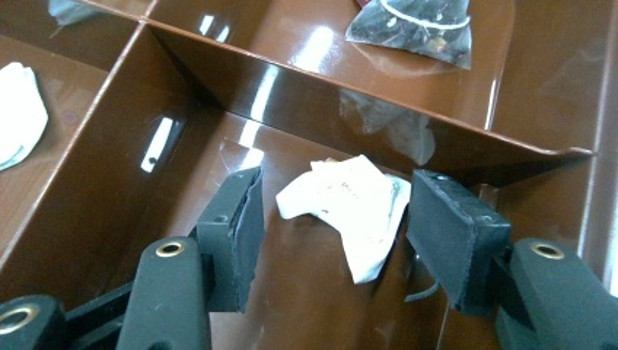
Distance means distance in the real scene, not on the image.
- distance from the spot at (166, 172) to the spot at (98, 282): 4.6 cm.
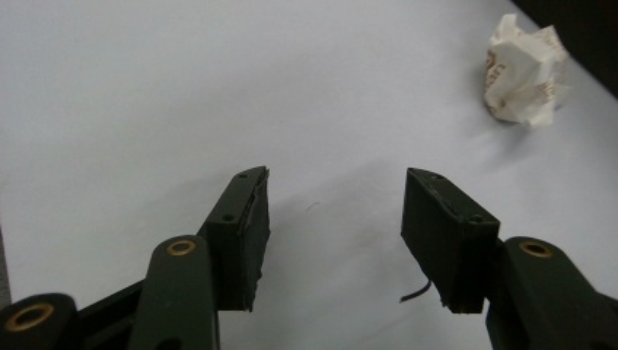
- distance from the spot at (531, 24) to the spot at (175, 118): 17.9 cm.
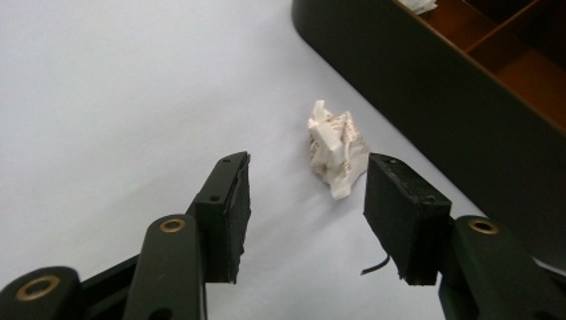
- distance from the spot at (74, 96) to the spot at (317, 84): 14.6 cm.
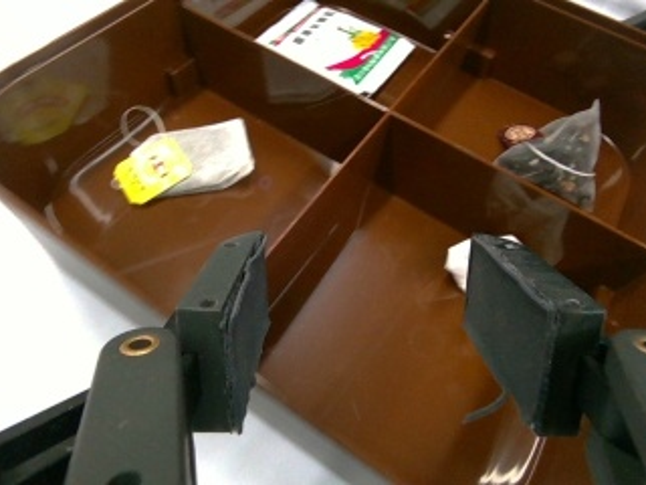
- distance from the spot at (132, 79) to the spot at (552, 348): 22.4 cm.
